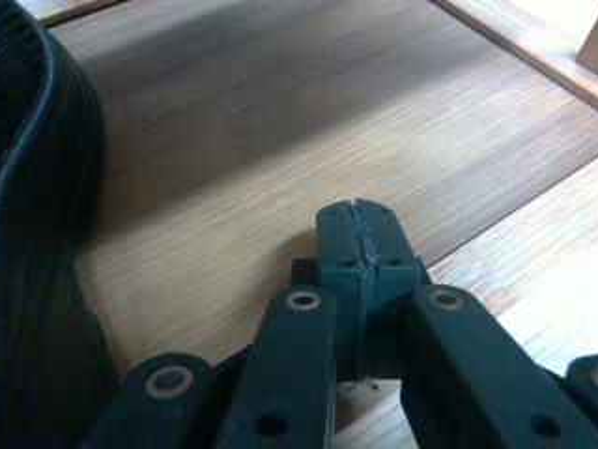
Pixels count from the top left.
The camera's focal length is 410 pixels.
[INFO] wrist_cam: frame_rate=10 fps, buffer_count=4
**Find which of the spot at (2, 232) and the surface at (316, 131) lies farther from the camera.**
The surface at (316, 131).

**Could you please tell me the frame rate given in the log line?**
The frame rate in the log line is 10 fps.

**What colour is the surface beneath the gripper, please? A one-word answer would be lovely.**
Brown

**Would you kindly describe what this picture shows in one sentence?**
The picture shows the dark fingers of a gripper over a brown surface with a wood-like grain, with a dark, curved object at the left.

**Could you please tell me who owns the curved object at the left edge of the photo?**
I'm sorry, but I can't tell who owns it from the photo.

